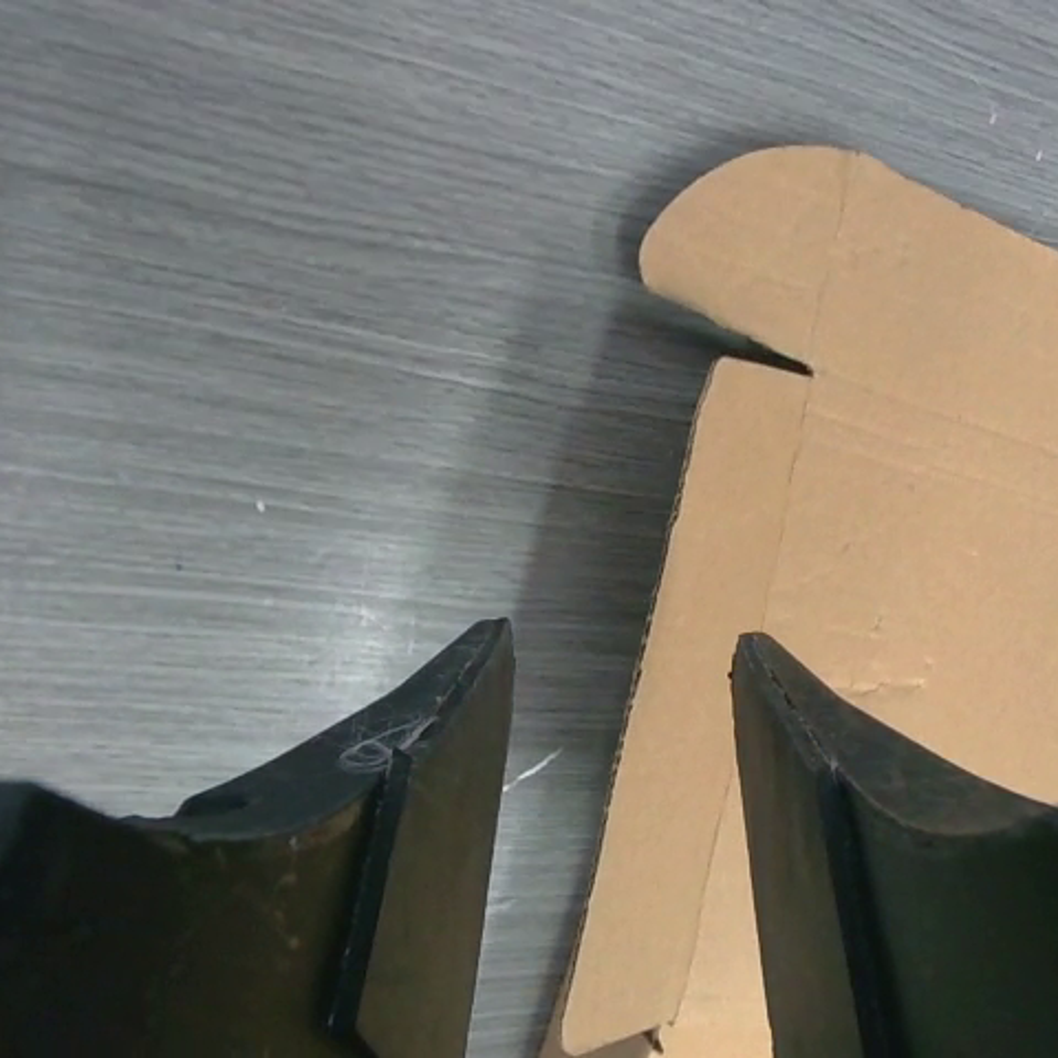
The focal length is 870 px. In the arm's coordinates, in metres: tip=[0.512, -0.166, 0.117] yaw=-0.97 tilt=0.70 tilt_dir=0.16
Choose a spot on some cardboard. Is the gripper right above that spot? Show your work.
Cardboard: pixel (1030, 516)
Spot straight below the gripper: (496, 506)
Error right in the picture ≈ 0.170 m
Error up in the picture ≈ -0.011 m
Picture right, in the arm's axes = (cos(yaw), sin(yaw)) = (cos(-0.97), sin(-0.97)) = (0.565, -0.825)
Picture up, in the arm's axes = (-sin(yaw), cos(yaw)) = (0.825, 0.565)
Move = error right × picture right + error up × picture up = 0.170 × (0.565, -0.825) + (-0.011) × (0.825, 0.565) = (0.087, -0.146) m
Target = tip + move = (0.512, -0.166) + (0.087, -0.146) = (0.599, -0.312) m
Length of the move = √(0.087² + (-0.146)²) = 0.170 m
Lined up (within 0.02 m)? 0.170 ≥ 0.02, so no
